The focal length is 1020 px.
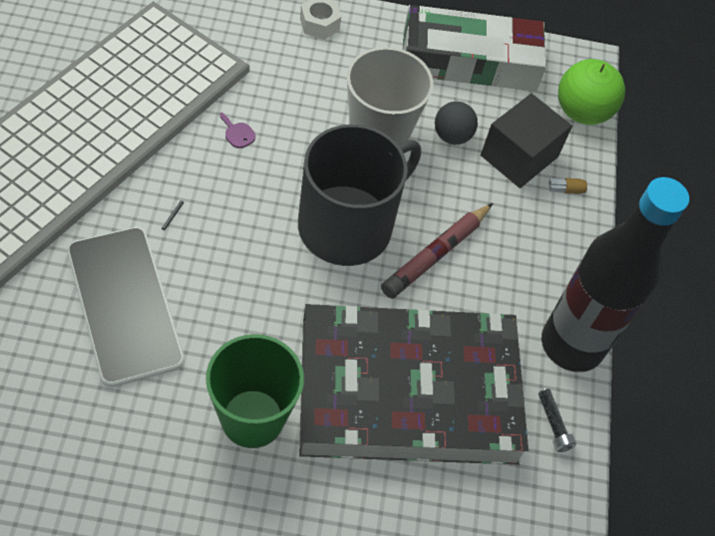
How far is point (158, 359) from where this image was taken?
33.90 inches

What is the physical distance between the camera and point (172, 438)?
0.835 meters

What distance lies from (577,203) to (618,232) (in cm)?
23.3

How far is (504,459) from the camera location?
850 mm

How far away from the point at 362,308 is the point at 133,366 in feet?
0.653

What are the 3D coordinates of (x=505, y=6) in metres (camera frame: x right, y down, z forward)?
(0.331, -0.587, 2.304)

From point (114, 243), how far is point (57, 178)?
0.084 m

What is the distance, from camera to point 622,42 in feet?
7.500

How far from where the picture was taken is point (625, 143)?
7.000ft

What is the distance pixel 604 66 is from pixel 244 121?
36.2cm

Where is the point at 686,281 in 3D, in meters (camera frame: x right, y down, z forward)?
(0.633, 0.026, 1.971)

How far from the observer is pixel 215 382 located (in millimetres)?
803

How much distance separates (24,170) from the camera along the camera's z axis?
3.066 ft

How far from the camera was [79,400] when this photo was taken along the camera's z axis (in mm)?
843

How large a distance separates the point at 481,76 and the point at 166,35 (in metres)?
0.324

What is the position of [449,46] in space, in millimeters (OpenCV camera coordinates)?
(93, -225, 1042)

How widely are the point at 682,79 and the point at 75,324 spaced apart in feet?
5.680

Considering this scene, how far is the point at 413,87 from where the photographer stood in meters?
0.984
